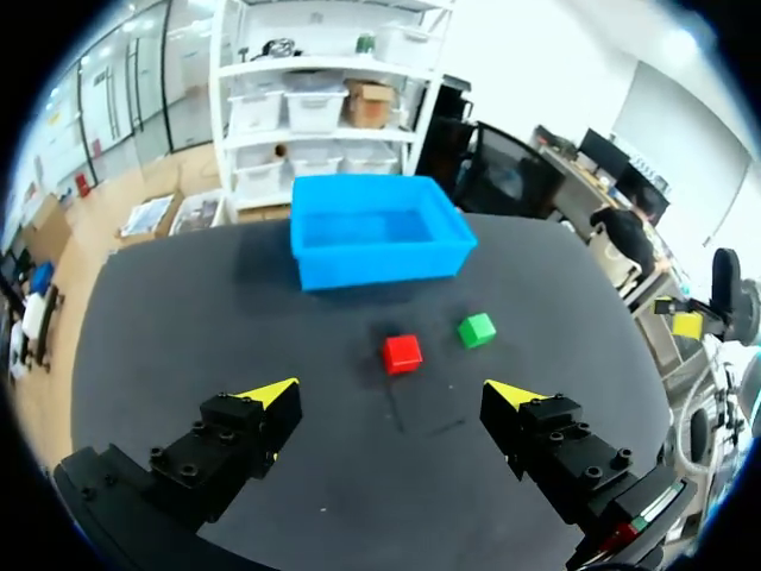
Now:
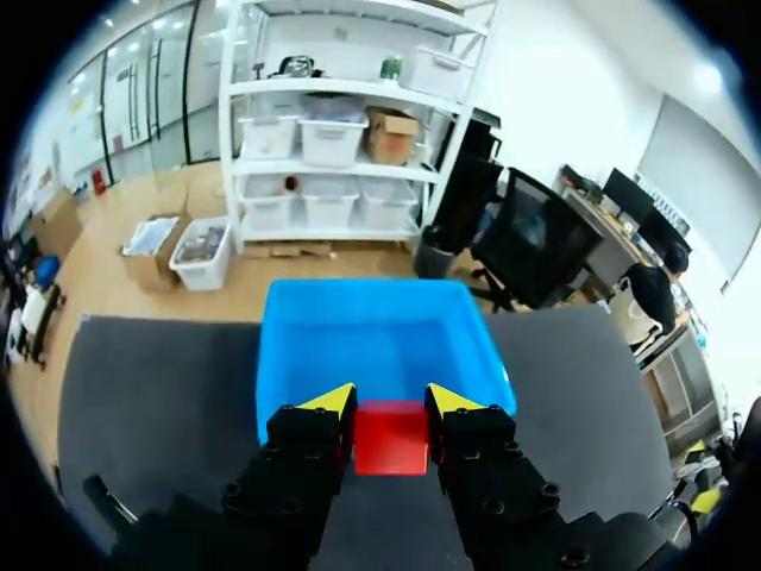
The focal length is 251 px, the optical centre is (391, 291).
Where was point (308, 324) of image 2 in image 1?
[319, 214]
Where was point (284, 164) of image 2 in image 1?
[273, 135]
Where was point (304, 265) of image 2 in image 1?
hidden
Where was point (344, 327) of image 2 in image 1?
[346, 216]
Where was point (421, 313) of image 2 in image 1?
[402, 205]
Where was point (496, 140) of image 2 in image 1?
[468, 103]
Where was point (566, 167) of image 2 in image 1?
[540, 127]
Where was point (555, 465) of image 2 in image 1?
[532, 323]
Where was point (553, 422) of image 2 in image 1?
[523, 290]
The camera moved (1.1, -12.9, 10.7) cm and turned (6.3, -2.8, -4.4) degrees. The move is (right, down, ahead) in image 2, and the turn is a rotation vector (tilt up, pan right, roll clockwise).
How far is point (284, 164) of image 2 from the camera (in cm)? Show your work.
Match in image 1: (273, 135)
Lens distortion: too large to triangulate
Estimated depth ≈ 98.5 cm
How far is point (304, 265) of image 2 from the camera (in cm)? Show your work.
Match in image 1: hidden, so can't triangulate
Estimated depth ≈ 134.0 cm
